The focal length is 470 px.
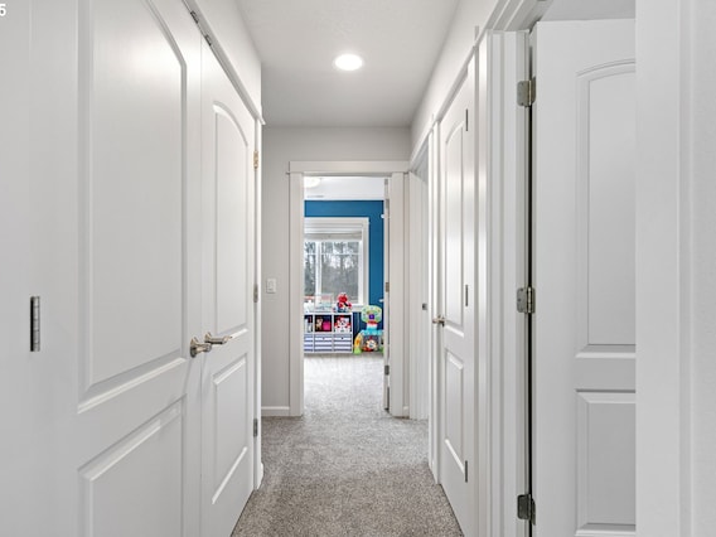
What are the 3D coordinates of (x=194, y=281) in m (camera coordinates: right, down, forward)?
(-0.54, 0.04, 1.56)

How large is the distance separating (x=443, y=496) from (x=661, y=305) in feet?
6.81

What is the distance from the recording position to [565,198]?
1.56 metres

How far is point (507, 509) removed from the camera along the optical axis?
1.63 metres

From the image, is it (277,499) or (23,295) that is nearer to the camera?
(23,295)

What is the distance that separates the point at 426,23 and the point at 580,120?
1.15 m

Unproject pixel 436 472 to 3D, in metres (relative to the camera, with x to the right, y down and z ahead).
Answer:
(0.43, 1.12, 2.63)

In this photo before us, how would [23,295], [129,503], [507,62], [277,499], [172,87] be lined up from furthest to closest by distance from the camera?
[277,499], [507,62], [172,87], [129,503], [23,295]

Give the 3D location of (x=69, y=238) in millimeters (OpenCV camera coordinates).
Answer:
(-536, -55, 876)

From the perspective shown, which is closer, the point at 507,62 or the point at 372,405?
the point at 507,62

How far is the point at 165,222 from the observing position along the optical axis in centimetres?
133

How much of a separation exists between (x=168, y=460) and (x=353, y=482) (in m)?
1.46

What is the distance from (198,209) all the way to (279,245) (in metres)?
2.27

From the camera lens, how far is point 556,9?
5.22 ft

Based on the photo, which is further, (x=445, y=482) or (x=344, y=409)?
(x=344, y=409)

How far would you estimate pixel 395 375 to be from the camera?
153 inches

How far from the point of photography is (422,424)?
3.65 metres

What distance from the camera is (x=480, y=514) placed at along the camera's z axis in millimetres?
1777

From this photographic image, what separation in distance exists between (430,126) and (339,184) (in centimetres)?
359

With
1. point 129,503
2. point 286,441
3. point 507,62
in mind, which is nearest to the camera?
point 129,503

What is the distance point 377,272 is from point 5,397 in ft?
22.4

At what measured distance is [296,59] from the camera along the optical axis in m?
2.75

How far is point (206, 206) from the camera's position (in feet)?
5.57
